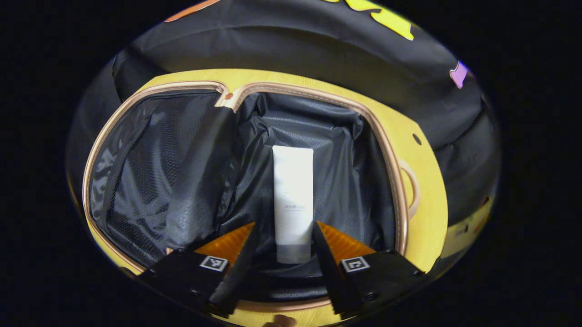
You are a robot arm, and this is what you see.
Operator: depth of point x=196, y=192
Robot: The estimated depth of point x=196, y=192 from the camera is 9.0 centimetres.
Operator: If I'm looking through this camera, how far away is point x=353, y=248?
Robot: The camera is separated from point x=353, y=248 by 8.4 centimetres.
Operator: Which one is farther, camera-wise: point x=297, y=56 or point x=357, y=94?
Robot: Of point x=297, y=56 and point x=357, y=94, the one with the larger depth is point x=357, y=94.
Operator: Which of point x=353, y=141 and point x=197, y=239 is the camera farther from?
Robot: Depth comparison of point x=353, y=141 and point x=197, y=239: the farther is point x=353, y=141.
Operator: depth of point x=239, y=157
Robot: In camera coordinates, point x=239, y=157 has a depth of 16.1 centimetres.
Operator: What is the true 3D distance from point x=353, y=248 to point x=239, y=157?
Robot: distance from point x=353, y=248 to point x=239, y=157 is roughly 15.5 centimetres
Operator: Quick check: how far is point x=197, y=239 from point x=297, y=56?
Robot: Taking depth into account, point x=197, y=239 and point x=297, y=56 are 40.9 centimetres apart.
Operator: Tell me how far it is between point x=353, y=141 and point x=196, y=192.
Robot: Measured in 3D, the distance from point x=353, y=141 to point x=196, y=192 is 23.6 centimetres.
